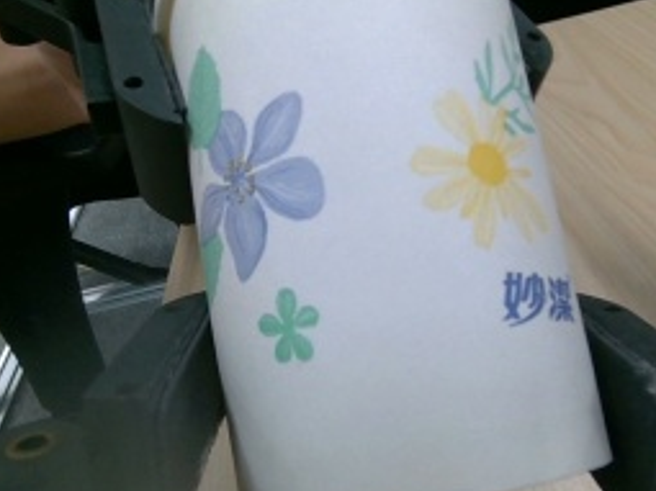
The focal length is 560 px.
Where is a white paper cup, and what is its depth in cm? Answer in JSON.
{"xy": [402, 340], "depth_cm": 6.1}
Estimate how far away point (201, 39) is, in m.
0.074
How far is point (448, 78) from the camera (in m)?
0.067
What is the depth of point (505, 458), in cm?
6.1
